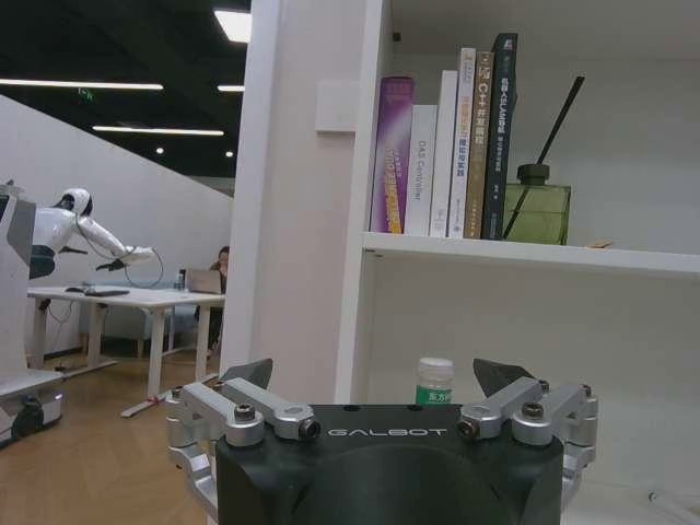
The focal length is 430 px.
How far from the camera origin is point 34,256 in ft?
7.589

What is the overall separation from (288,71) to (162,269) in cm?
446.2

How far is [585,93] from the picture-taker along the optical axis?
67.8cm

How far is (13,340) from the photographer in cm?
216.8

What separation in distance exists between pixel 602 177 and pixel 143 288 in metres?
3.834

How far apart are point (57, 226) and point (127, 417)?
3.992 feet

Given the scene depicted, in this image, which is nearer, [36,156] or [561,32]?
[561,32]

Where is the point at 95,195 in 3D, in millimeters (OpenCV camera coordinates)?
(-2395, -687, 4002)

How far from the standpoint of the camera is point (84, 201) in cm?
270.9

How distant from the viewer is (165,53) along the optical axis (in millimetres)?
4993

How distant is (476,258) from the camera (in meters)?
0.531

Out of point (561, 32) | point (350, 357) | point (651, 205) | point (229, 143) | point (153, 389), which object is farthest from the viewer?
point (229, 143)

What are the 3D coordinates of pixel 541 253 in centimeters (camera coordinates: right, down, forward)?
(20.4, -1.6, 45.7)

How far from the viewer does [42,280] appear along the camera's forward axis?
11.254ft

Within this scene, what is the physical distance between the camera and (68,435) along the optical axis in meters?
2.328

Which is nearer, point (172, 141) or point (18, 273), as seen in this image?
point (18, 273)

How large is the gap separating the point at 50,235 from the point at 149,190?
240.5 cm

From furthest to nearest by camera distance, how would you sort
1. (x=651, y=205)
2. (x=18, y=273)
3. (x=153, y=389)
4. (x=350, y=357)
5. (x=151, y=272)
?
(x=151, y=272) → (x=153, y=389) → (x=18, y=273) → (x=651, y=205) → (x=350, y=357)

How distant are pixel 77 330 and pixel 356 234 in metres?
4.314

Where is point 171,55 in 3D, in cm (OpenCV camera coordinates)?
(-212.9, -252.6, 504.7)

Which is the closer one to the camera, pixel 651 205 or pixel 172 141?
pixel 651 205

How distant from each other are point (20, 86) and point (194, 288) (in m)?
4.770

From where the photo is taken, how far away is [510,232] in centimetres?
57.6
